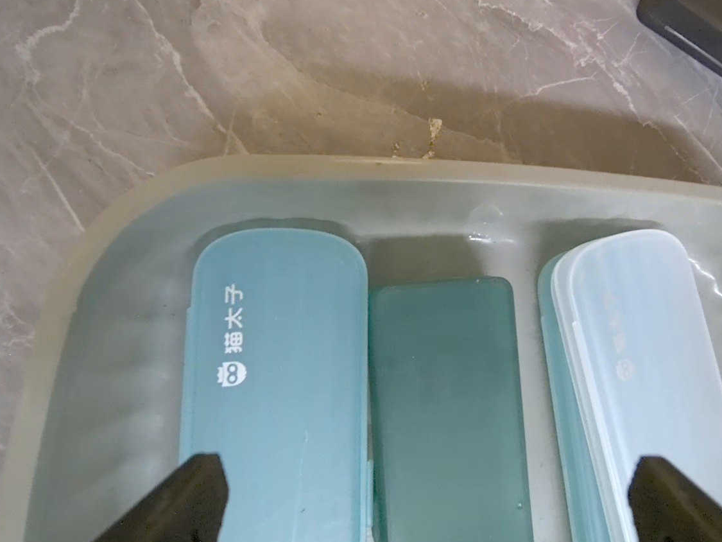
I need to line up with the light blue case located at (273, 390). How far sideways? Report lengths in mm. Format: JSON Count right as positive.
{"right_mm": -61}
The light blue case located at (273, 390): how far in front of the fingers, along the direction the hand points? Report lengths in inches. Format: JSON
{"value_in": 2.8}
